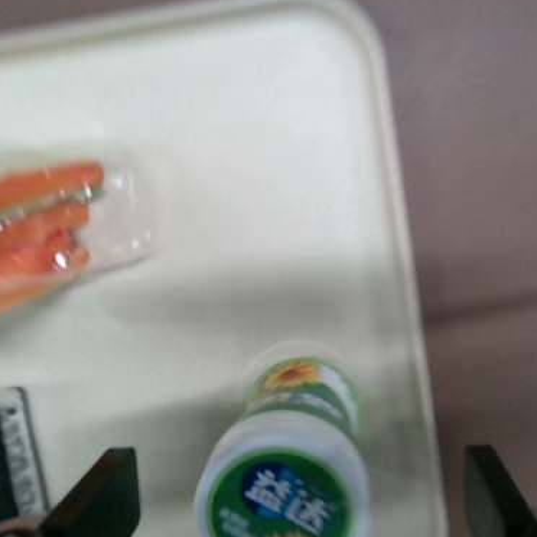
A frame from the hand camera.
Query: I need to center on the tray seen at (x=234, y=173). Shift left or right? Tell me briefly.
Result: Left!
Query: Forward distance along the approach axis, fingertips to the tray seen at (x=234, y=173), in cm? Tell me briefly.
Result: 9.5 cm.
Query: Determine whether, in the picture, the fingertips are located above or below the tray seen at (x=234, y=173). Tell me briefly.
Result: The fingertips appear below the tray seen at (x=234, y=173) in the picture.
